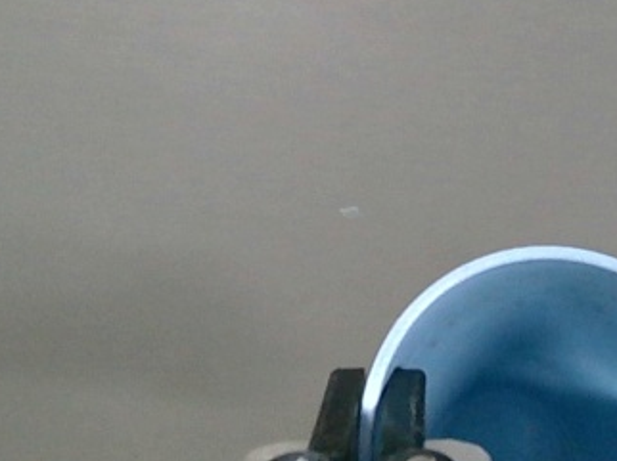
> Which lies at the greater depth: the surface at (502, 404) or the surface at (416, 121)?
surface at (416, 121)
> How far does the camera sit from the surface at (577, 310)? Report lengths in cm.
16.6
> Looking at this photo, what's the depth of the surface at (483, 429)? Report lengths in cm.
22.2
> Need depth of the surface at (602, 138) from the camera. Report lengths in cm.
43.5
